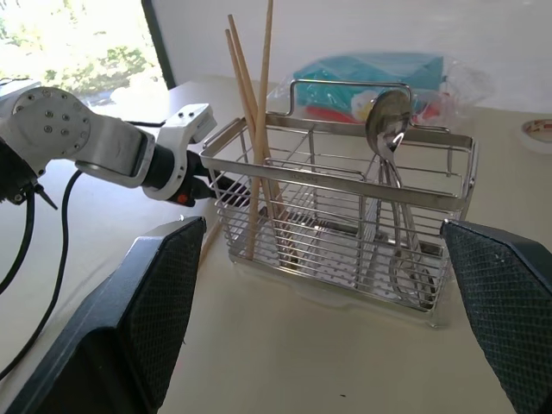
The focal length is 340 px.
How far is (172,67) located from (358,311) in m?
1.112

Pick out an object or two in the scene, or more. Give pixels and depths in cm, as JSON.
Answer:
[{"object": "metal spoon", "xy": [387, 121], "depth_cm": 23.9}]

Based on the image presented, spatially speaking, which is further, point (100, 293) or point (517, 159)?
point (517, 159)

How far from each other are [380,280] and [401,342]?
0.171 feet

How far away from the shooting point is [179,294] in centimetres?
7.9

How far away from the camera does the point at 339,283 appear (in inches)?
12.54

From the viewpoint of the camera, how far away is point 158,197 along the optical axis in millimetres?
375

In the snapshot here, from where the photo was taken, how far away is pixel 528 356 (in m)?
0.066

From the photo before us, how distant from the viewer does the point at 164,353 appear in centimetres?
7.0

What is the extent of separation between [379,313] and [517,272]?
0.824ft

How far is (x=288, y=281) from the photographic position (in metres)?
0.346

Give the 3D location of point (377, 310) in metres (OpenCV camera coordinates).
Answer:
(0.094, 0.092, 0.303)

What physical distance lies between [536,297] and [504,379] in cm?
2.3

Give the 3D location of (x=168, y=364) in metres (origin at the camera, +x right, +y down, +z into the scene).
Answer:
(-0.022, 0.034, 0.073)

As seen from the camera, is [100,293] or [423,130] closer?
[100,293]

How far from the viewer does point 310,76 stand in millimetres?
614

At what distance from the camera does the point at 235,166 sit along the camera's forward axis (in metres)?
0.269

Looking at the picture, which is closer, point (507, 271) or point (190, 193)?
point (507, 271)
